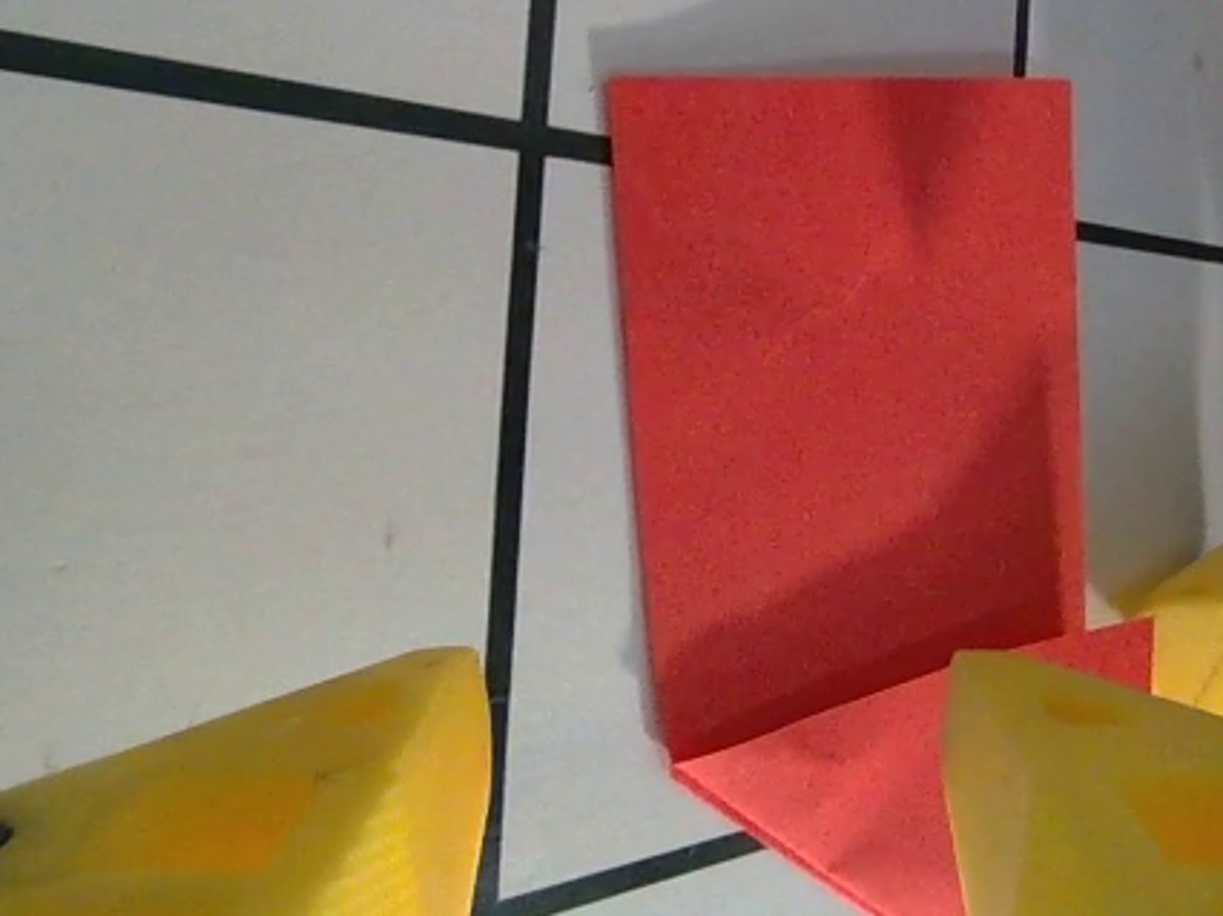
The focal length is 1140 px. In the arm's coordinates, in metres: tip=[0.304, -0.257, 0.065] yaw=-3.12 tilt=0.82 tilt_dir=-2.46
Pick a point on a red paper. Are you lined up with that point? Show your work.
Red paper: pixel (851, 248)
Going straight down, the gripper lands at: (410, 574)
Offset right in the image ≈ 0.073 m
Offset up in the image ≈ 0.041 m
Image right, in the arm's axes = (cos(yaw), sin(yaw)) = (cos(-3.12), sin(-3.12)) = (-1.000, -0.022)
Image up, in the arm's axes = (-sin(yaw), cos(yaw)) = (0.022, -1.000)
Move = offset right × image right + offset up × image up = 0.073 × (-1.000, -0.022) + 0.041 × (0.022, -1.000) = (-0.072, -0.043) m
Target = tip + move = (0.304, -0.257) + (-0.072, -0.043) = (0.232, -0.300) m
Length of the move = √((-0.072)² + (-0.043)²) = 0.084 m
Lined up (within 0.02 m)? 0.084 ≥ 0.02, so no
